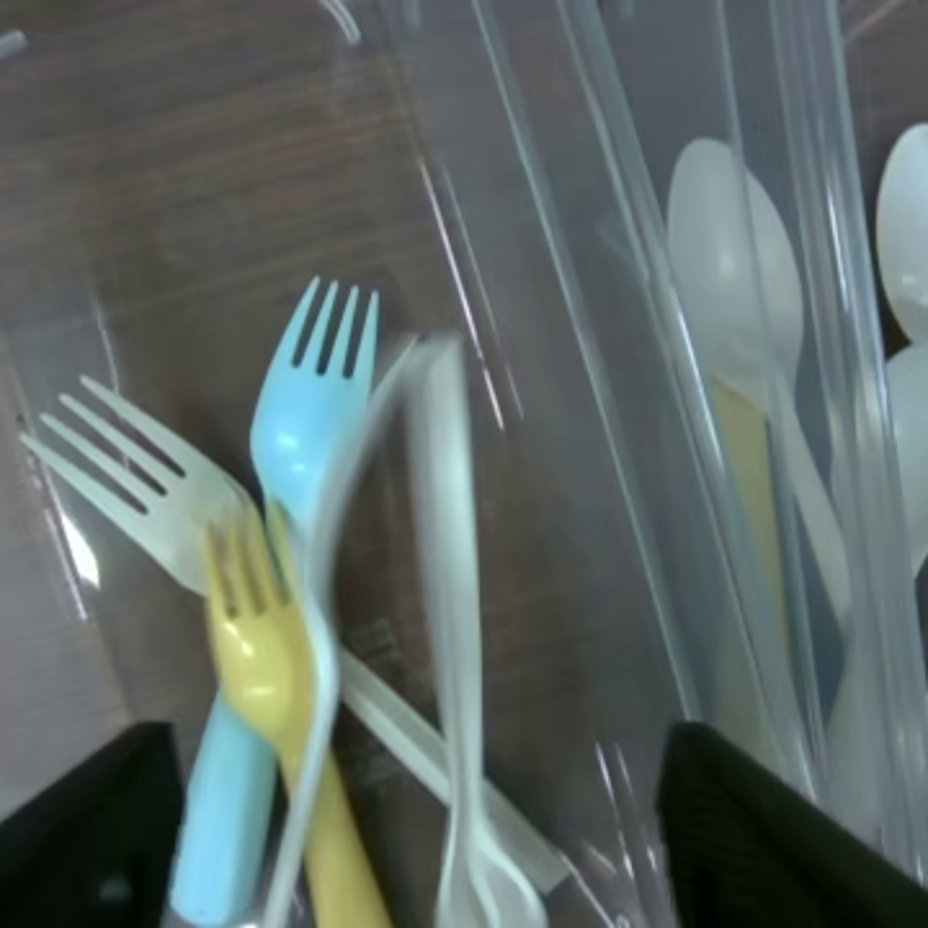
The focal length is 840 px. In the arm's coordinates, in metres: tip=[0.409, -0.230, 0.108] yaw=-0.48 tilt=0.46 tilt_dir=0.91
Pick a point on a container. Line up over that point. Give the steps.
Container: at (11, 197)
Where the gripper would land: (384, 597)
Error right in the image ≈ -0.090 m
Error up in the image ≈ 0.096 m
Image right, in the arm's axes = (cos(yaw), sin(yaw)) = (cos(-0.48), sin(-0.48)) = (0.887, -0.462)
Image up, in the arm's axes = (-sin(yaw), cos(yaw)) = (0.462, 0.887)
Move = error right × image right + error up × image up = -0.090 × (0.887, -0.462) + 0.096 × (0.462, 0.887) = (-0.035, 0.127) m
New position = tip + move = (0.409, -0.230) + (-0.035, 0.127) = (0.374, -0.103) m
Distance to move = √((-0.035)² + 0.127²) = 0.132 m
Lined up before the move (within 0.02 m)? 0.132 ≥ 0.02, so no
